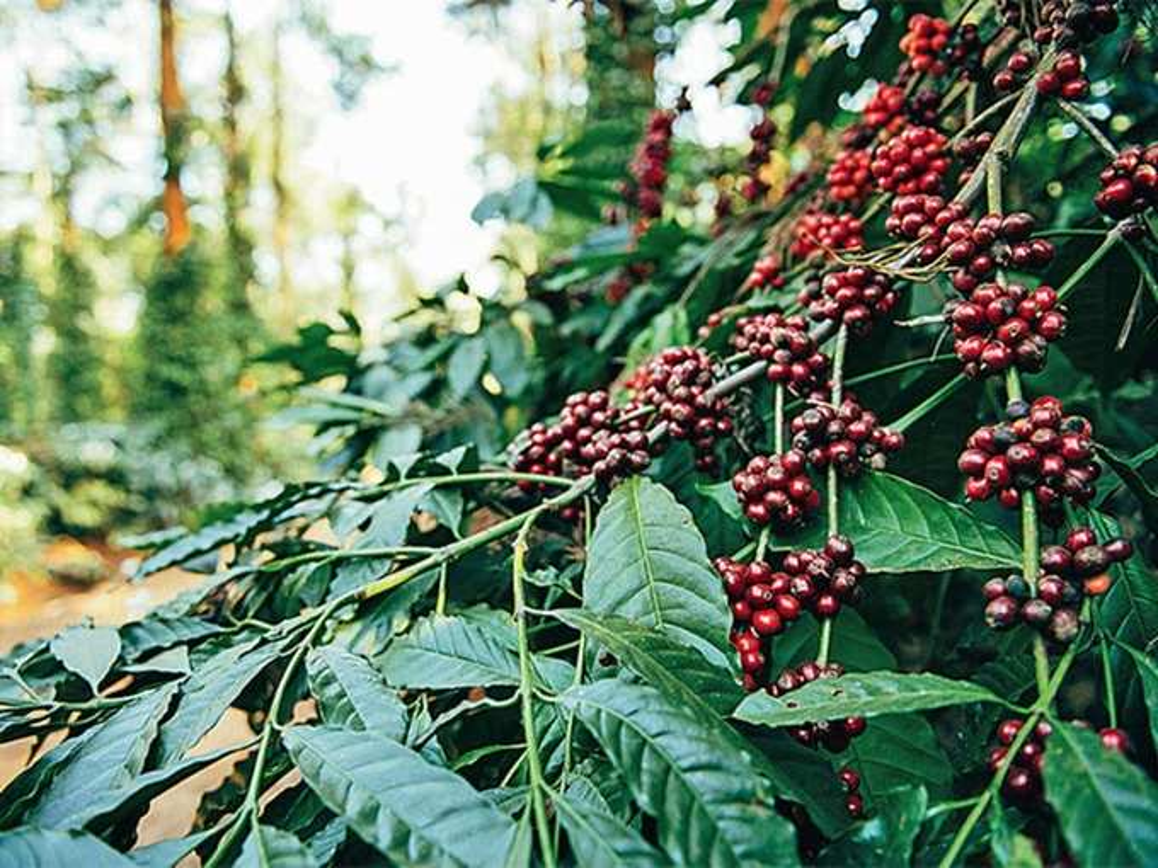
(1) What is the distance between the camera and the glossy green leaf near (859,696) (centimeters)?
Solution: Approx. 47.3 centimeters
